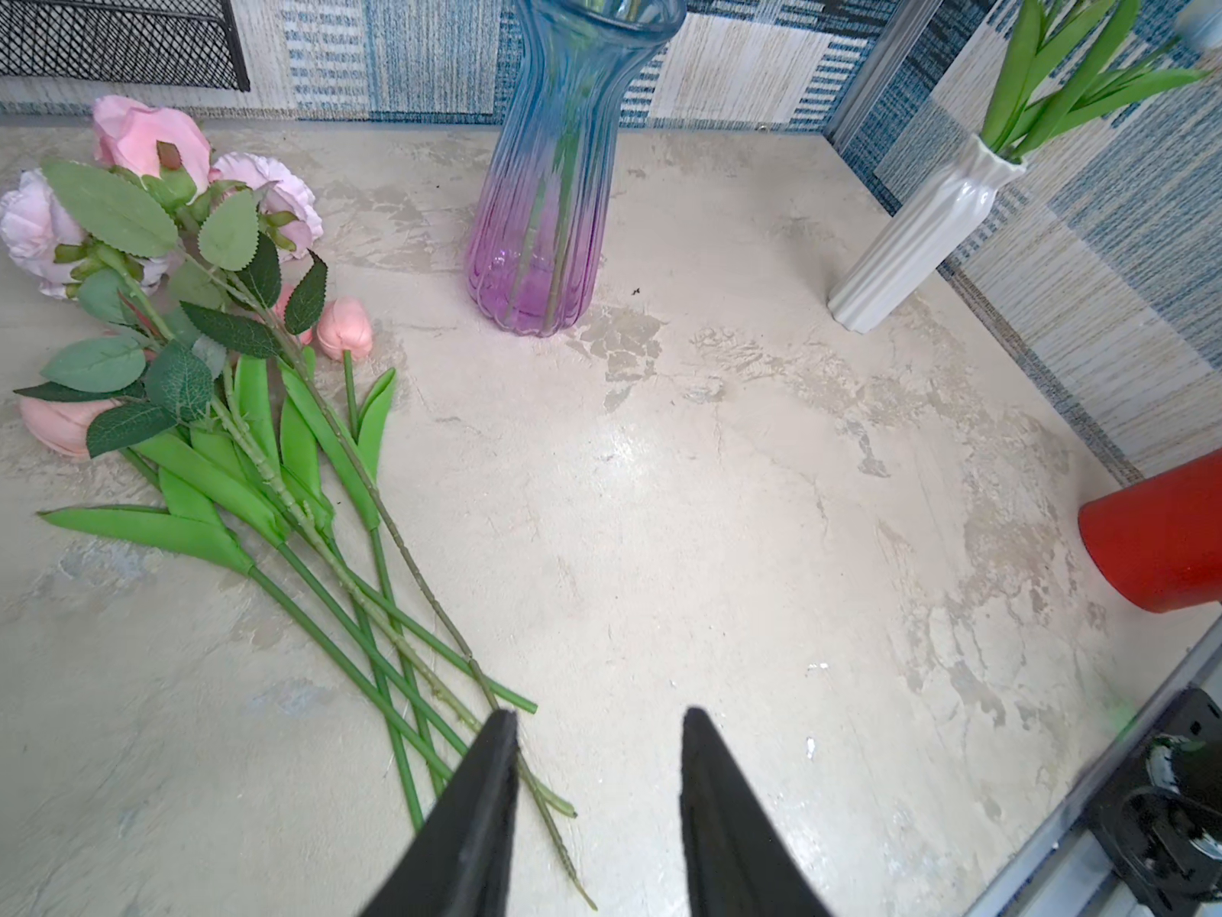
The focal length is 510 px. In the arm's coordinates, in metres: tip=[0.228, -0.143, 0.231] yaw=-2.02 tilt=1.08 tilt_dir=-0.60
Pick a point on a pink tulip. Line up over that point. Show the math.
Pink tulip: pixel (131, 125)
Where the gripper would land: (492, 787)
Error right in the picture ≈ -0.236 m
Error up in the picture ≈ 0.278 m
Picture right, in the arm's axes = (cos(yaw), sin(yaw)) = (cos(-2.02), sin(-2.02)) = (-0.434, -0.901)
Picture up, in the arm's axes = (-sin(yaw), cos(yaw)) = (0.901, -0.434)
Move = error right * picture right + error up * picture up = -0.236 * (-0.434, -0.901) + 0.278 * (0.901, -0.434) = (0.353, 0.092) m
Goal = tip + move = (0.228, -0.143) + (0.353, 0.092) = (0.581, -0.051) m
Length of the move = sqrt(0.353^2 + 0.092^2) = 0.365 m
Lined up already (within 0.02 m)? 0.365 >= 0.02, so no
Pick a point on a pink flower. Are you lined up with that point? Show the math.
Pink flower: pixel (238, 166)
Where the gripper would land: (492, 787)
Error right in the picture ≈ -0.210 m
Error up in the picture ≈ 0.321 m
Picture right, in the arm's axes = (cos(yaw), sin(yaw)) = (cos(-2.02), sin(-2.02)) = (-0.434, -0.901)
Picture up, in the arm's axes = (-sin(yaw), cos(yaw)) = (0.901, -0.434)
Move = error right * picture right + error up * picture up = -0.210 * (-0.434, -0.901) + 0.321 * (0.901, -0.434) = (0.380, 0.050) m
Goal = tip + move = (0.228, -0.143) + (0.380, 0.050) = (0.608, -0.093) m
Length of the move = sqrt(0.380^2 + 0.050^2) = 0.383 m
Lined up (within 0.02 m)? 0.383 >= 0.02, so no
